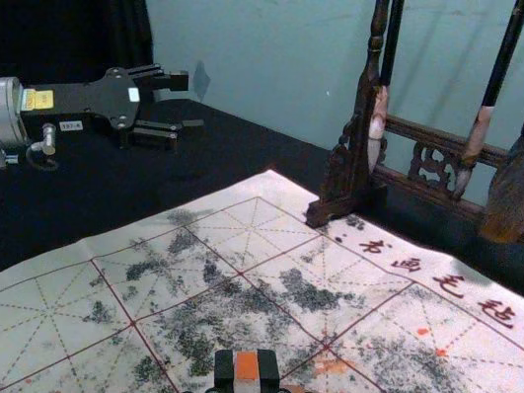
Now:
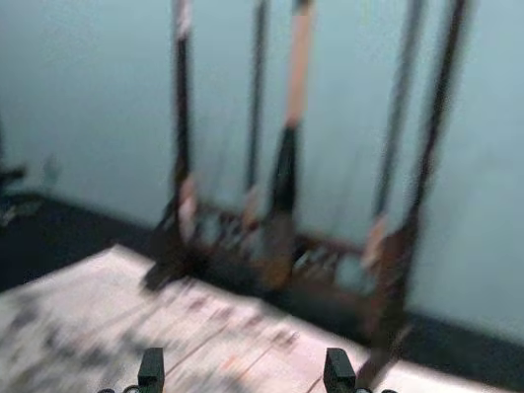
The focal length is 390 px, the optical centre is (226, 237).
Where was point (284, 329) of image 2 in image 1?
[494, 297]
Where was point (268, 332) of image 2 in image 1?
[473, 298]
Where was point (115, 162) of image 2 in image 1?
[274, 68]
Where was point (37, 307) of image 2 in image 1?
[198, 228]
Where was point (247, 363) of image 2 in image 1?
[447, 337]
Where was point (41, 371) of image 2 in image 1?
[205, 304]
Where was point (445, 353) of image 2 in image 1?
out of view
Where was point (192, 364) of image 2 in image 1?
[373, 328]
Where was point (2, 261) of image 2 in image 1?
[159, 175]
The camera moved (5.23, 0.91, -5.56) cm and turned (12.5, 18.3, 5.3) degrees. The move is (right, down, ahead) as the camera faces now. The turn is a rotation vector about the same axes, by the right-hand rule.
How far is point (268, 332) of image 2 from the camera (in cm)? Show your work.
Match in image 1: (473, 298)
Lens distortion: small
Corrected for the turn = (473, 298) rotated by (-12.5, -18.3, -5.3) degrees = (339, 359)
Disparity in x = 339 − 268 = 71 px
Pixels from centre = 339 − 226 = 113 px
Depth = (focal length × move right − pixels from centre × move ahead) ÷ disparity = (390 × 5.23 − 113 × (-5.56)) ÷ 71 = (2039.7 − (-628.28)) ÷ 71 = 2667.98 ÷ 71 = 37.6 cm
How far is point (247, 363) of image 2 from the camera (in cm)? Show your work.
Match in image 1: (447, 337)
Lens distortion: small
Corrected for the turn = (447, 337) rotated by (-12.5, -18.3, -5.3) degrees = (324, 401)
Disparity in x = 324 − 247 = 77 px
Pixels from centre = 324 − 226 = 98 px
Depth = (focal length × move right − pixels from centre × move ahead) ÷ disparity = (390 × 5.23 − 98 × (-5.56)) ÷ 77 = (2039.7 − (-544.88)) ÷ 77 = 2584.58 ÷ 77 = 33.6 cm
